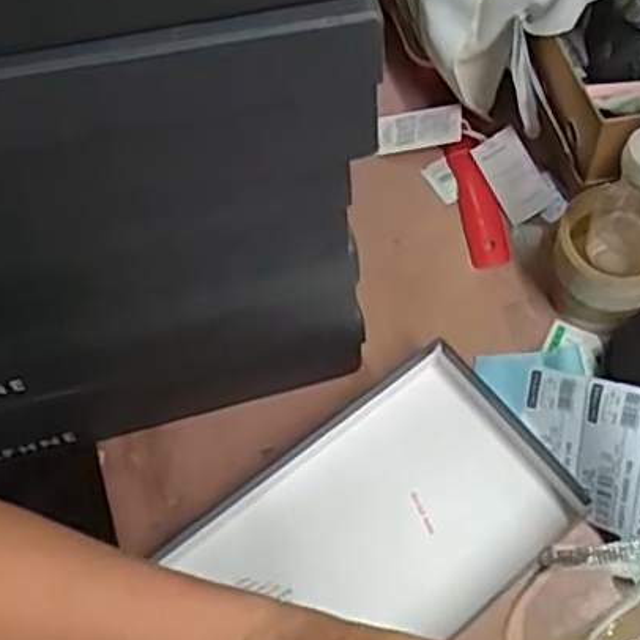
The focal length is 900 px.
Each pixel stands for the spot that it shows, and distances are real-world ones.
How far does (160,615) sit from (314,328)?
0.250 meters

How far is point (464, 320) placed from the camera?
27.54 inches

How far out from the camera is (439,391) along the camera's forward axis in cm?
66.4

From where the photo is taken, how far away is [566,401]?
633 millimetres

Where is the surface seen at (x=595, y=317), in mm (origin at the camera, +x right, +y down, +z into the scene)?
(212, -2, 674)

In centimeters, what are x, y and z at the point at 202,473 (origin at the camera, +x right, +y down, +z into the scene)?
(-8.0, 10.7, 65.9)

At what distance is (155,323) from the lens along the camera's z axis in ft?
1.761

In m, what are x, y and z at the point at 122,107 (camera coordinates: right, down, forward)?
(-0.078, -0.085, 0.370)

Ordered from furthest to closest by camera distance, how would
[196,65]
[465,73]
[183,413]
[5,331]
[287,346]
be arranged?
[465,73] → [183,413] → [287,346] → [5,331] → [196,65]

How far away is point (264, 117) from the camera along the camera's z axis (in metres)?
0.391

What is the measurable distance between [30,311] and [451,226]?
0.360m

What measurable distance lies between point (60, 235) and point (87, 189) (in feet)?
0.125

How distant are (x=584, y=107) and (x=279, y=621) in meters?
0.500

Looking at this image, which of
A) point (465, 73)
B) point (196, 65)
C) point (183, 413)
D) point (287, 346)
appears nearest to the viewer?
point (196, 65)

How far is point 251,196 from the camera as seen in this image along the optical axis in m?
0.445

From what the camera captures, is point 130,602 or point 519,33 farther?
point 519,33

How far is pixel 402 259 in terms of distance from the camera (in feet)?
2.388

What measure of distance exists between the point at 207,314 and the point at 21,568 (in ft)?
0.648

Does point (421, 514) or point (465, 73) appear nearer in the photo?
point (421, 514)

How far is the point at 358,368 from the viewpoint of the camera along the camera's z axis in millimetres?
687

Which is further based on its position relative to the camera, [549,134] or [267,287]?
[549,134]

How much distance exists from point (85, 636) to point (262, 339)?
0.246 m

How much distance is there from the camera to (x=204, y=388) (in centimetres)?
63.3
